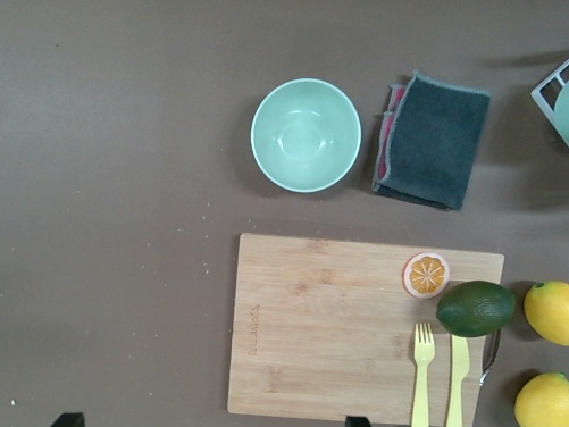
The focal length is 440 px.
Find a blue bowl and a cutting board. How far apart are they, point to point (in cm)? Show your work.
Blue bowl: at (307, 128), depth ≈ 51.4 cm
Cutting board: at (325, 320), depth ≈ 55.6 cm
Difference in the image plane ≈ 23.1 cm
Depth difference = 55.6 - 51.4 = 4.2 cm
Total distance = sqrt(difference in the image plane^2 + depth difference^2) = sqrt(23.1^2 + 4.2^2) = 23.5 cm
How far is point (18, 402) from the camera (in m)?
0.595
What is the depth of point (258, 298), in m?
0.551
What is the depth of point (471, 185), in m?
0.540
